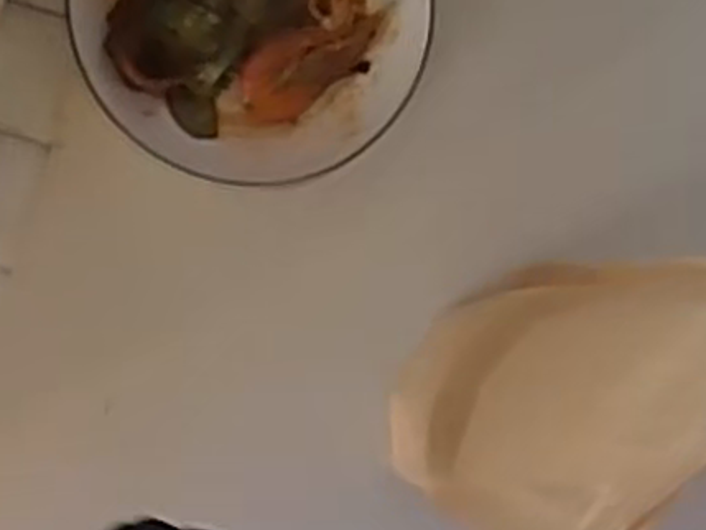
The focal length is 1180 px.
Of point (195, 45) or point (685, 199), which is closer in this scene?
point (195, 45)

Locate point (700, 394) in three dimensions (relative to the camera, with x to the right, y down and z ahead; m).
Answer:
(0.140, 0.052, 0.504)

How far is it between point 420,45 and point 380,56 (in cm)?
2.3

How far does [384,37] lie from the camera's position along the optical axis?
0.68 meters

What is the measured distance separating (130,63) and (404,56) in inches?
6.19

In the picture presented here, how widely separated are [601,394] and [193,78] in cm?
27.9

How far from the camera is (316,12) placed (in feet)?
2.22

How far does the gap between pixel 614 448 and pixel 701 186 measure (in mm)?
349

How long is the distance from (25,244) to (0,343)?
5.9 centimetres

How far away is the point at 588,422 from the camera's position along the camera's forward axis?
53.3cm

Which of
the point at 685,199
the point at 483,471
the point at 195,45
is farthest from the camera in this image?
the point at 685,199

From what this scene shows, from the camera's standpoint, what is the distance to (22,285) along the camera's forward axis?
0.67m

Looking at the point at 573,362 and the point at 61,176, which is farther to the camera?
the point at 61,176

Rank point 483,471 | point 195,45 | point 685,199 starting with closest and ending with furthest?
point 483,471
point 195,45
point 685,199

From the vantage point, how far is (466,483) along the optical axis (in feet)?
1.88

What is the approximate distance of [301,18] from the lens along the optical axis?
67.5 cm

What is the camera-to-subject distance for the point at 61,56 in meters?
0.66

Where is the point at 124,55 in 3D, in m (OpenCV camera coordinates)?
(-0.127, -0.117, 0.642)

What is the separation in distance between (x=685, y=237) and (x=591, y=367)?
295mm

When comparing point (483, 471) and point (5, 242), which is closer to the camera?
point (483, 471)

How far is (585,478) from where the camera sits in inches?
20.07

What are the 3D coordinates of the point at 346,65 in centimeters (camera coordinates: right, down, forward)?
(-0.4, -11.6, 68.4)

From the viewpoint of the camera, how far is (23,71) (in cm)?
65.3
